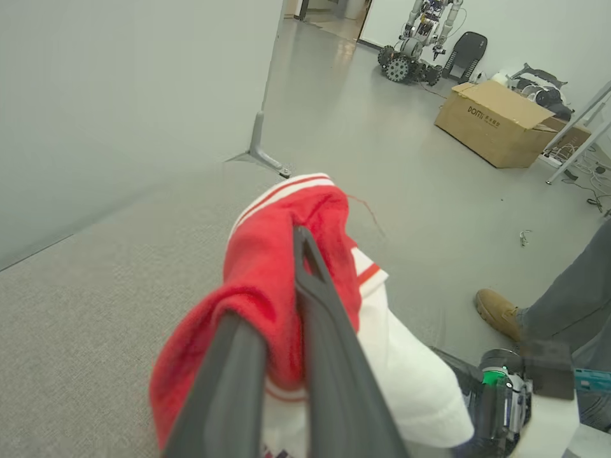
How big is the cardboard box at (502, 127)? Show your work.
Actual size: about 68.7 cm
Edges: (447, 96), (543, 151)
Size in the image = sqrt((543 - 447)^2 + (151 - 96)^2) = 111 px
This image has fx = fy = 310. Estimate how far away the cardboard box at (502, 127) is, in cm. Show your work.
Distance = focal length * actual size / size in the image = 310 * 68.7 / 111 = 191.9 cm
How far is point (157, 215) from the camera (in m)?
0.490
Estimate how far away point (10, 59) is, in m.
0.483
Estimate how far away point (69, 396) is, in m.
0.279
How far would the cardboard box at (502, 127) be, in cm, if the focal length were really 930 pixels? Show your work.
Distance = focal length * actual size / size in the image = 930 * 68.7 / 111 = 575.6 cm
